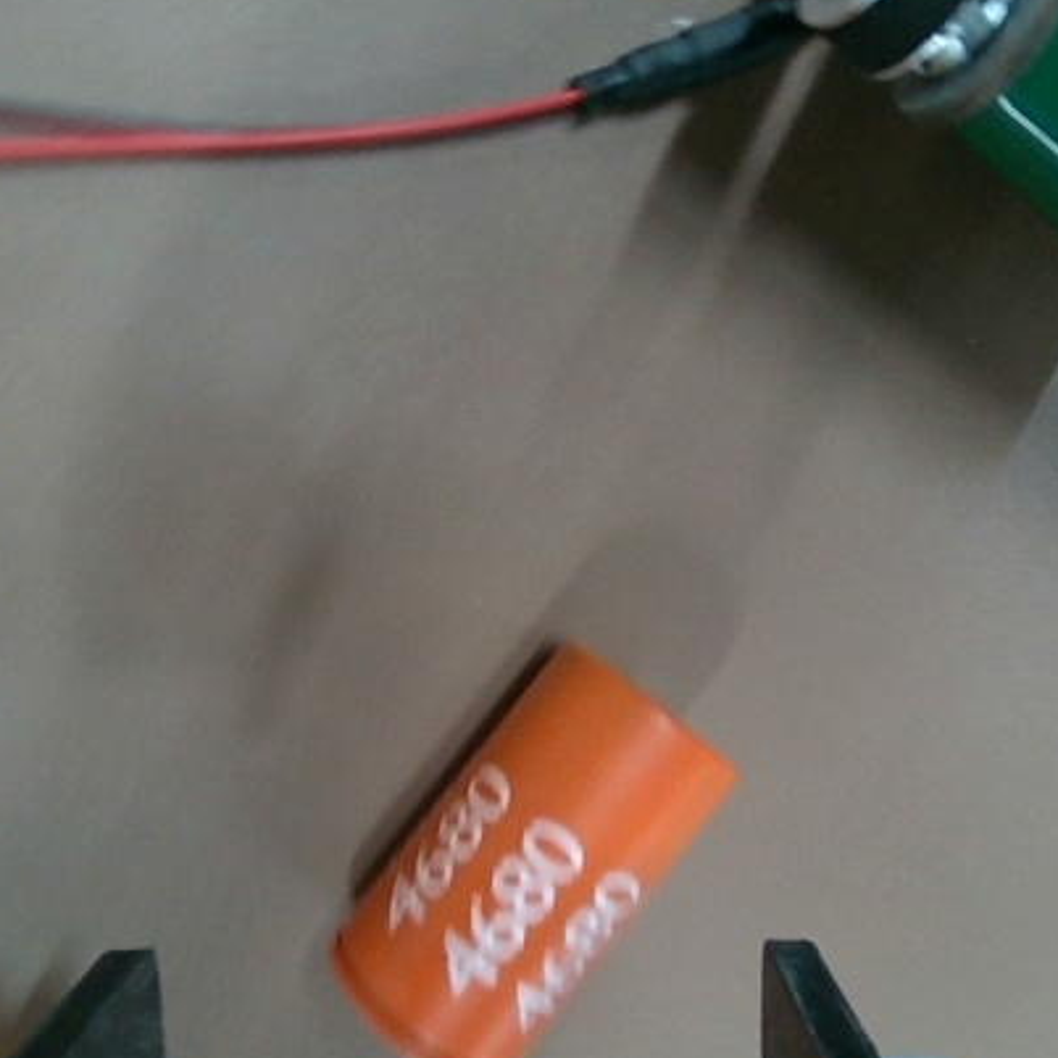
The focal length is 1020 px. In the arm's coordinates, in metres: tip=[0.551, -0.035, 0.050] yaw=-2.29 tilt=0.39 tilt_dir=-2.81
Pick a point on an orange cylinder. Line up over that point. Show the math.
Orange cylinder: at (538, 901)
Spot straight below the gripper: (419, 864)
Error right in the picture ~ 0.020 m
Error up in the picture ~ -0.004 m
Picture right, in the arm's axes = (cos(yaw), sin(yaw)) = (cos(-2.29), sin(-2.29)) = (-0.659, -0.752)
Picture up, in the arm's axes = (-sin(yaw), cos(yaw)) = (0.752, -0.659)
Move = error right * picture right + error up * picture up = 0.020 * (-0.659, -0.752) + (-0.004) * (0.752, -0.659) = (-0.016, -0.012) m
Goal = tip + move = (0.551, -0.035) + (-0.016, -0.012) = (0.535, -0.047) m
Distance to move = sqrt((-0.016)**2 + (-0.012)**2) = 0.02000 m
Already lined up (within 0.02 m)? 0.02000 >= 0.02, so no
